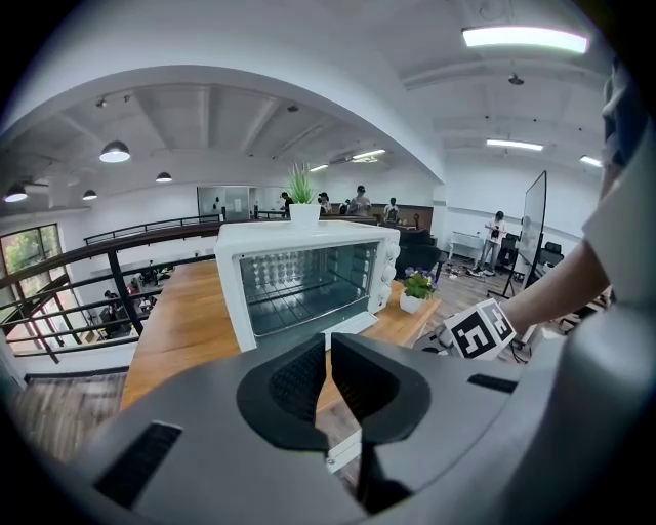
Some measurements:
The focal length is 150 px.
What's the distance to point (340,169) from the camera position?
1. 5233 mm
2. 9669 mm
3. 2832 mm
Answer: 1.
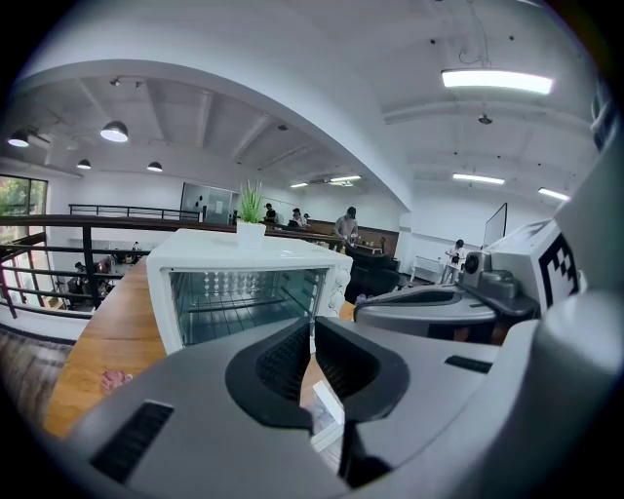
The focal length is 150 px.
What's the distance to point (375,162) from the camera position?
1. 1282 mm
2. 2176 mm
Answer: 2.
